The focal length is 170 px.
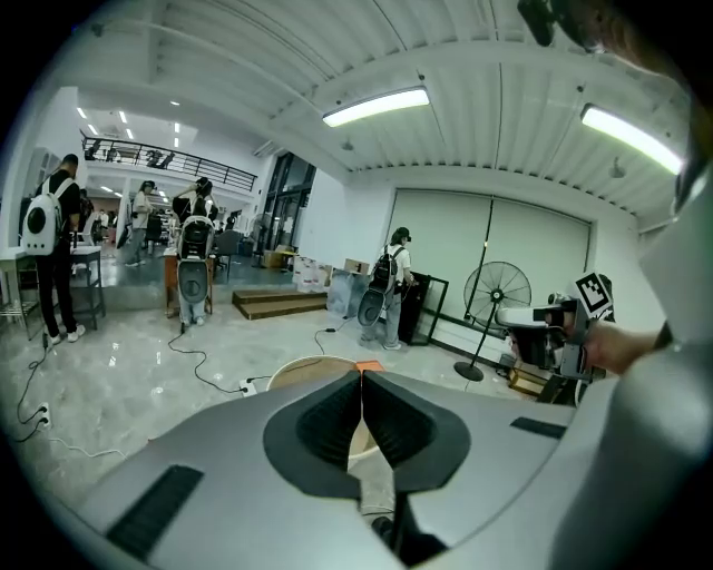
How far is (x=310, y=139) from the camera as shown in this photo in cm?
234.3

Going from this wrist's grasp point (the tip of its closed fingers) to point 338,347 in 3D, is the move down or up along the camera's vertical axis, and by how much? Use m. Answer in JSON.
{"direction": "down", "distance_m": 0.692}

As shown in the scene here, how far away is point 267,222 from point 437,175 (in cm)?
572.7

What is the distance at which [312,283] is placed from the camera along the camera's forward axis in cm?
337.6

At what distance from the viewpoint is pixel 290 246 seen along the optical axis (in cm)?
483.4

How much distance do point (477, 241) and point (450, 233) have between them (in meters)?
0.462

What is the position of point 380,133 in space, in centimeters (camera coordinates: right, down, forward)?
(31.3, -222.4, 193.5)

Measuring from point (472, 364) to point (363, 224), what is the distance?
307.9 cm

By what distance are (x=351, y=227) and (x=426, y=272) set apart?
1.810 metres

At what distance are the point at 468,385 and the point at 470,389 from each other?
0.204 ft

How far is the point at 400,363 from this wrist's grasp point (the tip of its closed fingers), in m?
2.043

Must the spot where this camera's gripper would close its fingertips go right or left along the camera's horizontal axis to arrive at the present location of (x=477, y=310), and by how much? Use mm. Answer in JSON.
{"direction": "right", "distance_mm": 1454}

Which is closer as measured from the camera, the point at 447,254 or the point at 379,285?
the point at 379,285

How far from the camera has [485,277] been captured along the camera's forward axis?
1.749 metres

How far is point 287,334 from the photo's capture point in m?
1.942

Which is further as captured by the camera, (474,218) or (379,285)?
(474,218)

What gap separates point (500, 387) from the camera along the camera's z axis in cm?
153.1

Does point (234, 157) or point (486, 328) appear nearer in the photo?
point (486, 328)

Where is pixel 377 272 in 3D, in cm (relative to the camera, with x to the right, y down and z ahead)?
(22.1, -16.8, 201.9)

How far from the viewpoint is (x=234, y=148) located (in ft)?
15.348

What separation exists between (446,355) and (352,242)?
108.26 inches

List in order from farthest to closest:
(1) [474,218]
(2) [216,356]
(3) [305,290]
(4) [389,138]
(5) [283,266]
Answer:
(5) [283,266]
(3) [305,290]
(1) [474,218]
(4) [389,138]
(2) [216,356]

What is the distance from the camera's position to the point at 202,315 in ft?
4.996

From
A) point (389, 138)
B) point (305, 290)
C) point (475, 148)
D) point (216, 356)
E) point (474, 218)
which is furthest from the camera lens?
point (305, 290)

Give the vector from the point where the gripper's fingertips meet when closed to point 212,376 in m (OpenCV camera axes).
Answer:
(-1.143, 0.652, 0.856)

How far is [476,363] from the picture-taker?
2.123 metres

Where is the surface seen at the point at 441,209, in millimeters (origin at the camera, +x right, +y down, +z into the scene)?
(1466, -1354, 2661)
